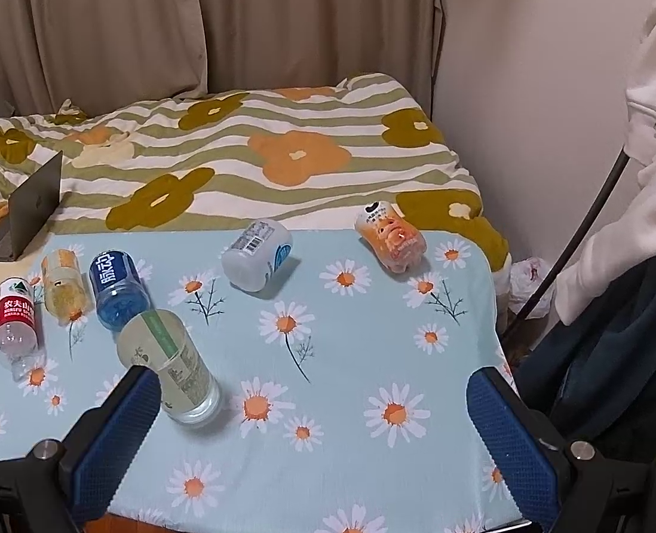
distance from camera to the spot at (x=88, y=109) - 144 cm
depth to the spot at (x=266, y=33) - 132 cm
est. distance the spot at (x=126, y=26) to the spot at (x=261, y=22) - 59 cm
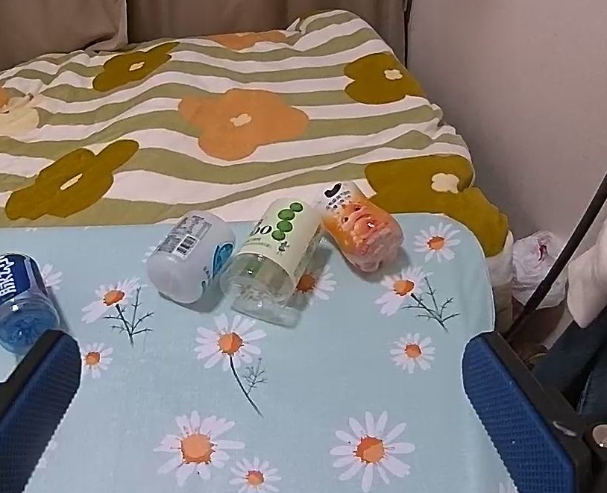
distance from camera to the spot at (x=57, y=242) - 49 cm
depth to the spot at (x=532, y=342) - 90 cm
est. distance the spot at (x=57, y=242) to the spot at (x=213, y=201) - 34 cm
